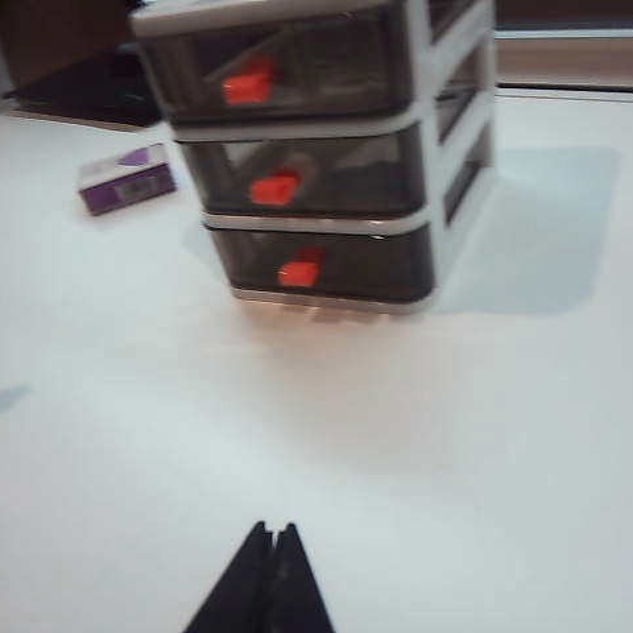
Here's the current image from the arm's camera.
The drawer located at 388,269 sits 217 millimeters from the gripper's fingertips.
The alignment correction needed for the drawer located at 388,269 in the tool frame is 32 millimeters right and 56 millimeters down.
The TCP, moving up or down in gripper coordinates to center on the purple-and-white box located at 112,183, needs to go 82 millimeters down.
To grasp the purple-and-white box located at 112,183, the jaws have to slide left.
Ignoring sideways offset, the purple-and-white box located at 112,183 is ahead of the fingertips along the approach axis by 404 millimeters.
